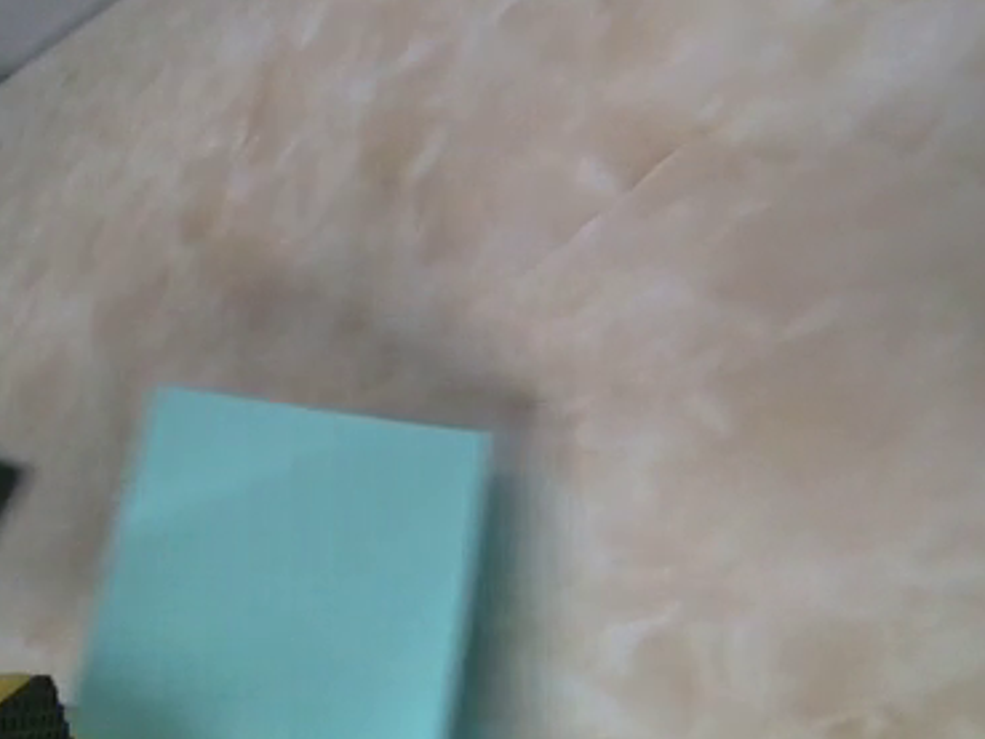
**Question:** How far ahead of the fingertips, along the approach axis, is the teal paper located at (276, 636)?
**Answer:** 13.9 centimeters.

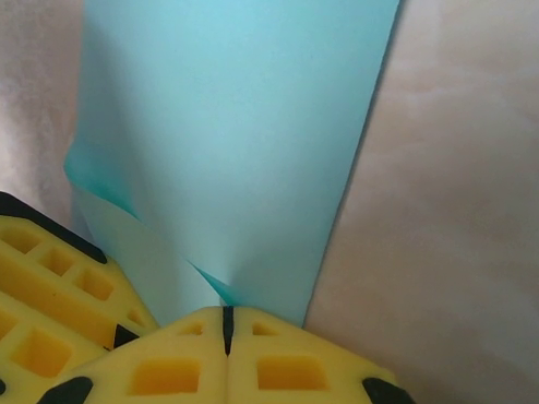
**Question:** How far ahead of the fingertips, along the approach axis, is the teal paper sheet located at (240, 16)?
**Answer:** 2.2 centimeters.

